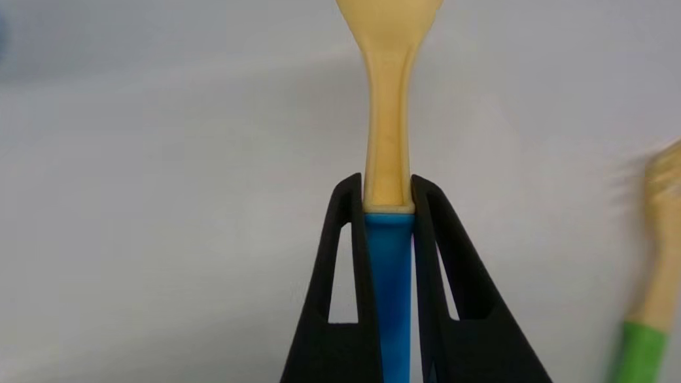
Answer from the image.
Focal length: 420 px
The scene depth at the spoon at (386, 132) is 11.7 cm.
The z-distance from the camera to the surface at (243, 153) is 20.6 cm.
The depth of the surface at (23, 23) is 21.8 cm.
